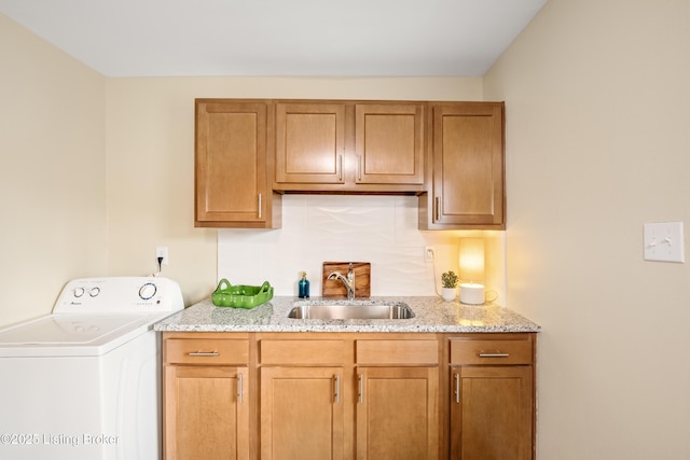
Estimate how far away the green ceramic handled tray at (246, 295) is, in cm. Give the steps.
Opposite edges: (212, 293), (273, 296)
True span ≈ 37.8 cm
Span in the image = √((273 − 212)² + (296 − 293)²) = 61 px
Focal length ≈ 320 px
Distance from the camera = focal length × true span ÷ span in the image = 320 × 37.8 ÷ 61 = 198.3 cm
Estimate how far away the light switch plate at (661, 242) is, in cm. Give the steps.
Opposite edges: (643, 242), (684, 242)
True span ≈ 11.6 cm
Span in the image = 684 − 643 = 41 px
Distance from the camera = focal length × true span ÷ span in the image = 320 × 11.6 ÷ 41 = 90.5 cm
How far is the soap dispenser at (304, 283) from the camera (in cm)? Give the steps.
Opposite edges: (303, 271), (303, 299)
True span ≈ 18.8 cm
Span in the image = 299 − 271 = 28 px
Distance from the camera = focal length × true span ÷ span in the image = 320 × 18.8 ÷ 28 = 214.9 cm
